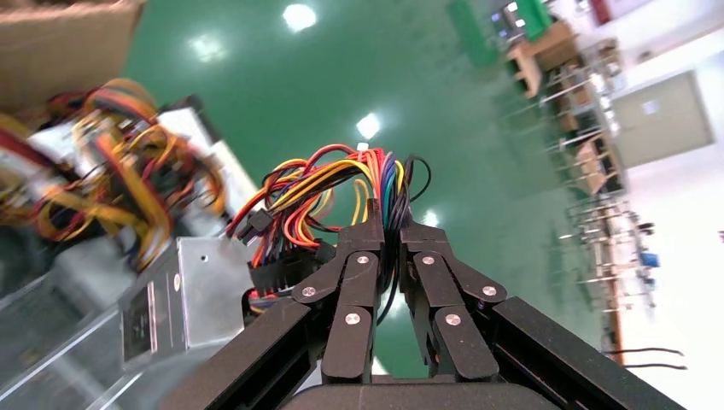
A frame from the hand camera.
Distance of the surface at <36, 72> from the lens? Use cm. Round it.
37cm or so.
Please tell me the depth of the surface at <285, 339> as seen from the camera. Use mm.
I'd estimate 86mm.
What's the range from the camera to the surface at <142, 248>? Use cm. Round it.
I'd estimate 33cm.
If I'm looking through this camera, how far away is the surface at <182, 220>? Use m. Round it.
Approximately 0.39m.
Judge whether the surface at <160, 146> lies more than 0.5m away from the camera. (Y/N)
N.
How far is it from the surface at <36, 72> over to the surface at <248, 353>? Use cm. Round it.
Approximately 46cm.
